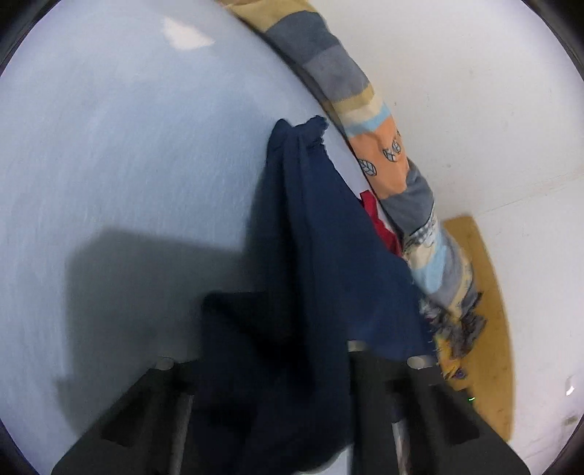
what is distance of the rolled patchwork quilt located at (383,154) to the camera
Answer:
0.455 m
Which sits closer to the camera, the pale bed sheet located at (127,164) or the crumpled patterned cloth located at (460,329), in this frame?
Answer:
the pale bed sheet
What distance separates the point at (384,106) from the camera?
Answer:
0.444 m
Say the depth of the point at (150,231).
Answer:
0.096 m
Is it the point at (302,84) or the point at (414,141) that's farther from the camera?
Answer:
the point at (414,141)
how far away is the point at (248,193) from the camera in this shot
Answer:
0.163 m
